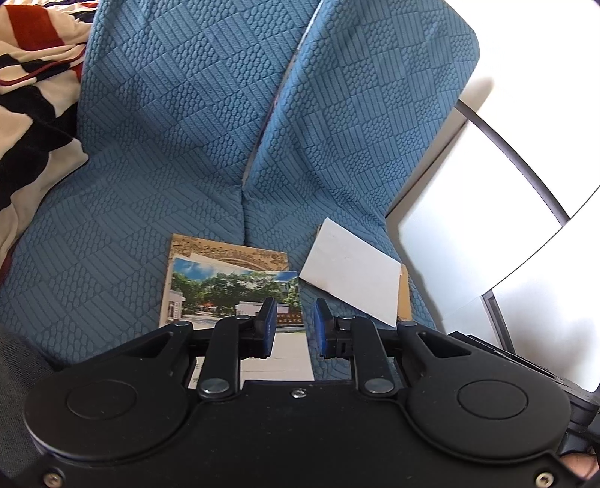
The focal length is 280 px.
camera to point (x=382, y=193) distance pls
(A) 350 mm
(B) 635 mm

(B) 635 mm

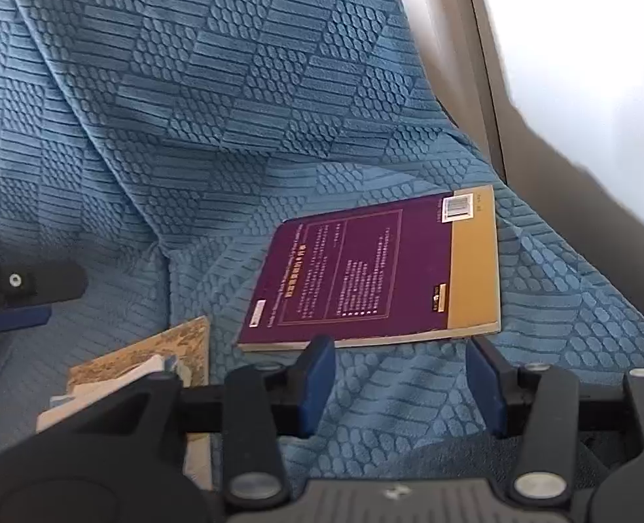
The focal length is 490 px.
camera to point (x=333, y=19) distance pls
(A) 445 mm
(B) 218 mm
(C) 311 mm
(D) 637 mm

(A) 445 mm

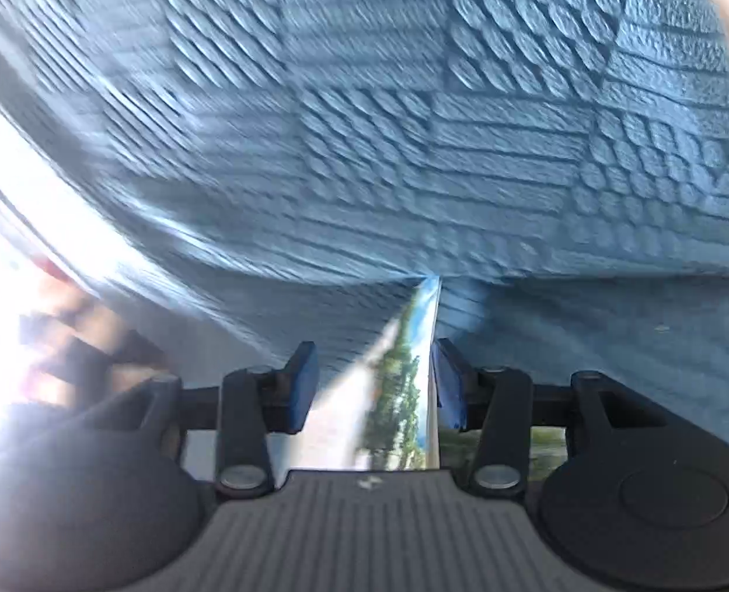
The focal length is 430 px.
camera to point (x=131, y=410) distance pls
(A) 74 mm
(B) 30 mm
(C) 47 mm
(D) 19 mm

(A) 74 mm

